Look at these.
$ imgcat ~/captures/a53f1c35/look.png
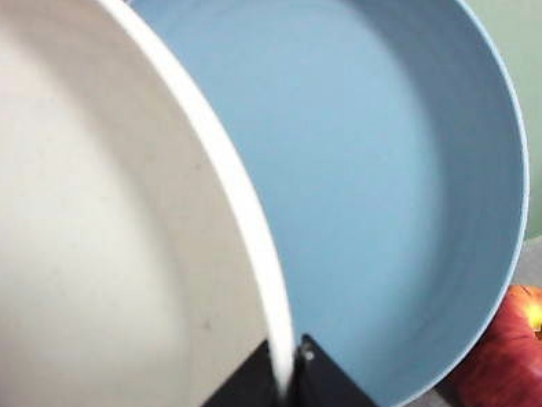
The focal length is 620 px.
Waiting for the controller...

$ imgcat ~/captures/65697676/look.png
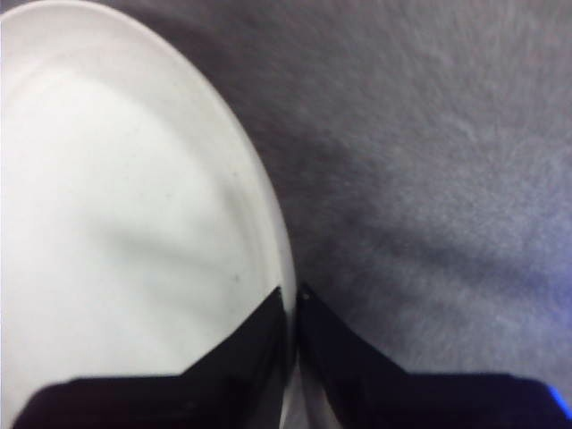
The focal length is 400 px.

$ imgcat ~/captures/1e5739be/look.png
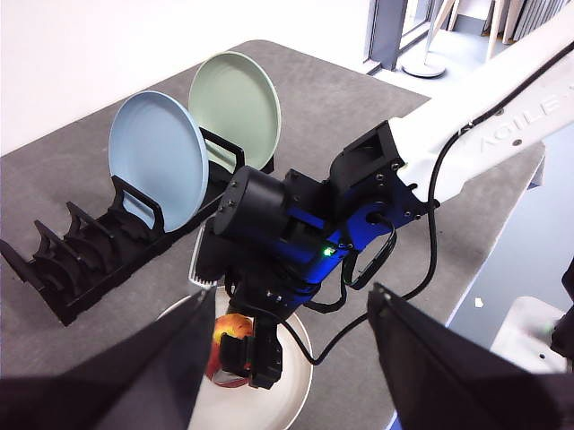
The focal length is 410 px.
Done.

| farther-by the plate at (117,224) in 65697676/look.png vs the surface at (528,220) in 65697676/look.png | 3.6 cm. |
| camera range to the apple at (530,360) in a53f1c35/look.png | 29.4 cm. |
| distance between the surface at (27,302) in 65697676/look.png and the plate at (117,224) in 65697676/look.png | 6.9 cm. |
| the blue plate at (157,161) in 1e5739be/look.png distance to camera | 60.2 cm. |
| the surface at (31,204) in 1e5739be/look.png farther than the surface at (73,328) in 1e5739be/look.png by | 15.5 cm. |
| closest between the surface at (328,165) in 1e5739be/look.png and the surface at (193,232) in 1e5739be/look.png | The surface at (193,232) in 1e5739be/look.png. |
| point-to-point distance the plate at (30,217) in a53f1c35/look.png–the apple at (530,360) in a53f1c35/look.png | 23.7 cm. |
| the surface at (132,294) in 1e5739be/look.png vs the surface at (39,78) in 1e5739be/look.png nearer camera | The surface at (132,294) in 1e5739be/look.png. |
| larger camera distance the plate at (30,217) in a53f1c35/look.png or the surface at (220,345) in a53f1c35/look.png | The plate at (30,217) in a53f1c35/look.png. |
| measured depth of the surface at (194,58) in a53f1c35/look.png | 27.7 cm. |
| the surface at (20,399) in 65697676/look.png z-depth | 20.3 cm. |
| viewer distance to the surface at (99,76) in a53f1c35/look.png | 15.0 cm. |
